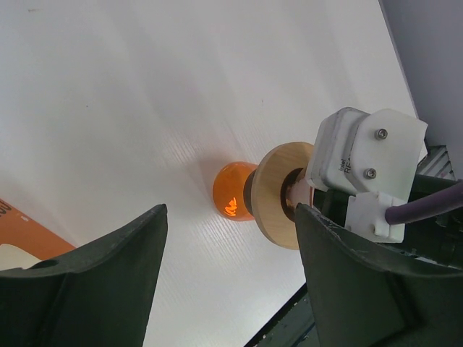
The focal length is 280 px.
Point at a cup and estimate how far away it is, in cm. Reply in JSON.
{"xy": [233, 191], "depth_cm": 39.0}
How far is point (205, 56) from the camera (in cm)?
41.2
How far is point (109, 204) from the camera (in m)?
0.34
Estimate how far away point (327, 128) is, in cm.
14.7
